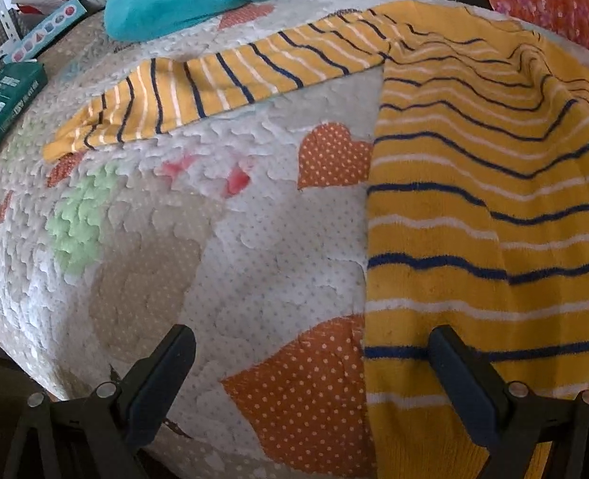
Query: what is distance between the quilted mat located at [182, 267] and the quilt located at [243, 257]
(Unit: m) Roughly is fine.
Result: The distance is about 0.04 m.
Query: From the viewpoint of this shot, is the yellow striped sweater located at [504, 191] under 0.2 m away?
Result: yep
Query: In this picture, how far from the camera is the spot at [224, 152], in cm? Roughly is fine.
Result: Around 20 cm.
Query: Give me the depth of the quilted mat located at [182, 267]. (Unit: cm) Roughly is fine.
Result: About 16 cm from the camera.
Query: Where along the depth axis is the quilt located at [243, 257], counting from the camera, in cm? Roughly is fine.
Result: About 15 cm.
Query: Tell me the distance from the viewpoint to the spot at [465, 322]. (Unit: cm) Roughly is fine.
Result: About 11 cm from the camera.
